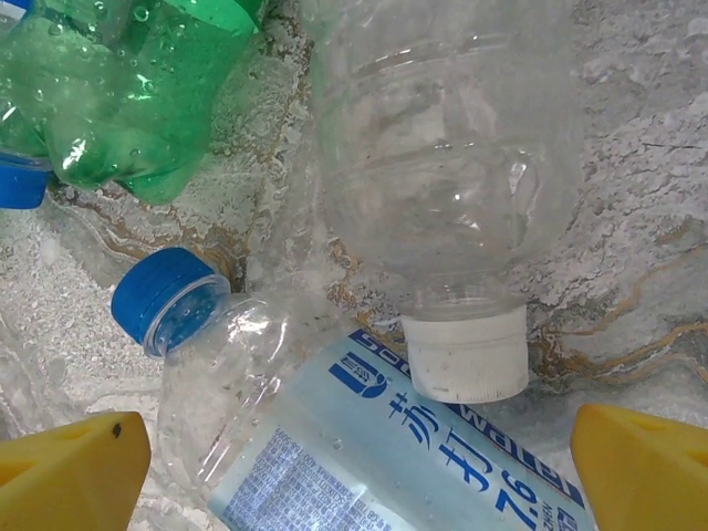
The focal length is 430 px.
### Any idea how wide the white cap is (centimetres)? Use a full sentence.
From the image, the width of the white cap is estimated at 1.9 cm.

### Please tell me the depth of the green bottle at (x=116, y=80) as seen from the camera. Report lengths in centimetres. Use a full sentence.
Relative to the camera, the green bottle at (x=116, y=80) sits at a depth of 11.9 cm.

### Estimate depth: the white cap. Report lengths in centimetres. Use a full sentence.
The distance from the camera to the white cap is 9.9 cm.

